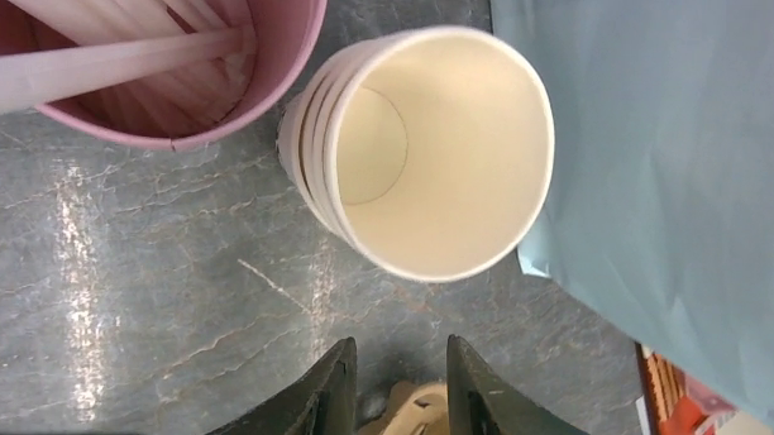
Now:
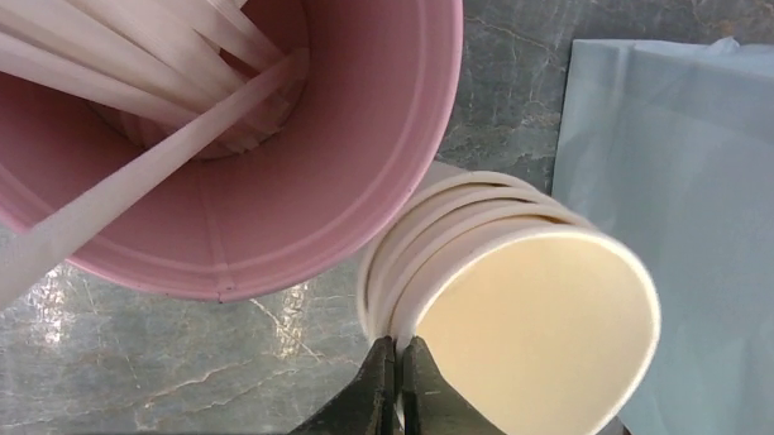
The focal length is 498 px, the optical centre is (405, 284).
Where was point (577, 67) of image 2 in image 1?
[497, 11]
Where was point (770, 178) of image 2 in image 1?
[639, 16]
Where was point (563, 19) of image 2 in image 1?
out of view
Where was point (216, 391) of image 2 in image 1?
[227, 357]
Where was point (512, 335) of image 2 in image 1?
[459, 212]
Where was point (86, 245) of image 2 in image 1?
[60, 103]
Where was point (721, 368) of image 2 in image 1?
[644, 194]
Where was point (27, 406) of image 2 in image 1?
[59, 385]
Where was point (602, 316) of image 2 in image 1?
[523, 164]
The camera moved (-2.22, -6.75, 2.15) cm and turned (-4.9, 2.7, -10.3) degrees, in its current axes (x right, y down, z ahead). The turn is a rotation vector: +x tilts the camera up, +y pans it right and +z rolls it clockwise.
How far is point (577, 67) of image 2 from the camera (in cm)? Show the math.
Match in image 1: (497, 11)
Lens distortion: small
Corrected for the turn = (497, 11) rotated by (4.9, -2.7, 10.3) degrees = (530, -24)
Disparity in y = -24 - 67 = -91 px
Pixels from centre = -24 - 284 = -308 px
Depth = (focal length × move down - pixels from centre × move ahead) / disparity = (498 × (-6.75) - (-308) × 2.15) / (-91) = (-3361.5 - (-662.2)) / (-91) = -2699.3 / (-91) = 29.7 cm
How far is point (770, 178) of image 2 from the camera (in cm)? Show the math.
Match in image 1: (639, 16)
Lens distortion: small
Corrected for the turn = (639, 16) rotated by (4.9, -2.7, 10.3) degrees = (670, 12)
Disparity in y = 12 - 178 = -166 px
Pixels from centre = 12 - 284 = -272 px
Depth = (focal length × move down - pixels from centre × move ahead) / disparity = (498 × (-6.75) - (-272) × 2.15) / (-166) = (-3361.5 - (-584.8)) / (-166) = -2776.7 / (-166) = 16.7 cm
